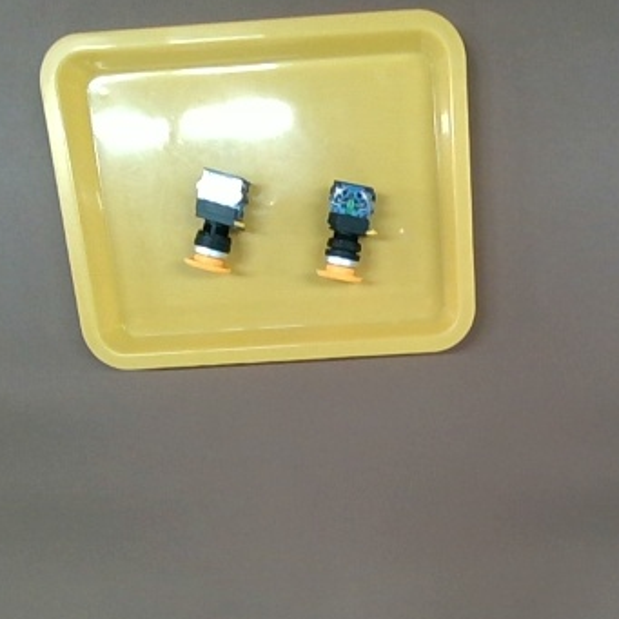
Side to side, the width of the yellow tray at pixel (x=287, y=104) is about 33.4cm.
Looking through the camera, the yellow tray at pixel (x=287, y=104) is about 57.5cm away.
